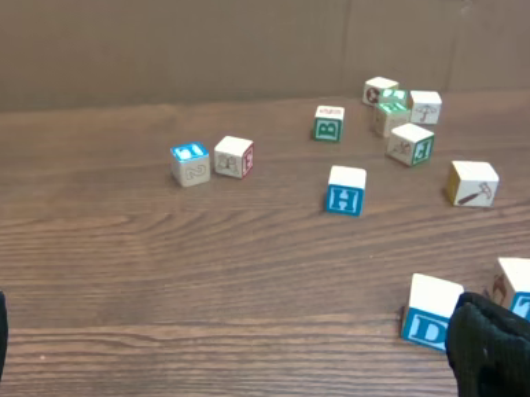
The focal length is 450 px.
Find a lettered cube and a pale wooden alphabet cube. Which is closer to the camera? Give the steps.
Lettered cube: pixel (527, 293), depth ≈ 26.8 cm
Pale wooden alphabet cube: pixel (234, 150), depth ≈ 44.0 cm
Depths: 26.8 < 44.0
Closer: lettered cube
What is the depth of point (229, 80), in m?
0.619
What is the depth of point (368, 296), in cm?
30.6
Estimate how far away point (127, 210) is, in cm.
40.8
